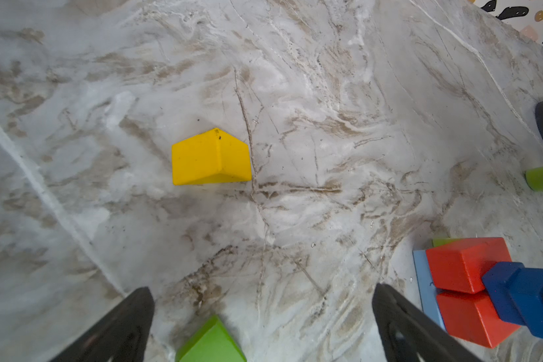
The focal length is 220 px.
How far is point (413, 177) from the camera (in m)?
0.239
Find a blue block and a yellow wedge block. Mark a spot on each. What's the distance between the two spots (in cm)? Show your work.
Blue block: at (500, 276), depth ~ 16.5 cm
Yellow wedge block: at (210, 157), depth ~ 14.5 cm
Offset in the image plane ~ 22.6 cm
Depth offset = 16.5 - 14.5 = 2.0 cm
Straight-line distance = sqrt(offset in the image plane**2 + depth offset**2) = sqrt(22.6**2 + 2.0**2) = 22.7 cm
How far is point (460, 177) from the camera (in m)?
0.263
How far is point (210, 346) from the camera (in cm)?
12.9
